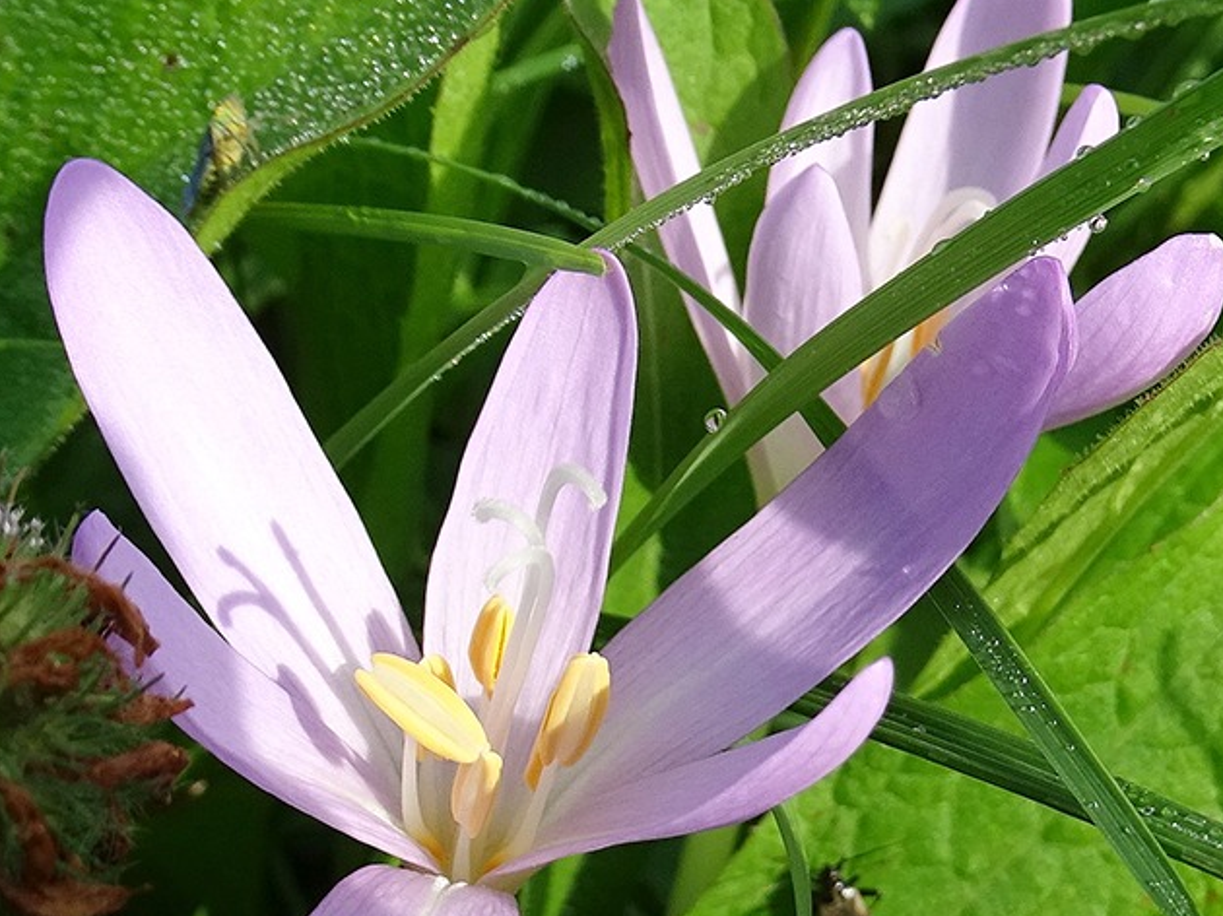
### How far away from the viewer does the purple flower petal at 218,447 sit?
19 cm

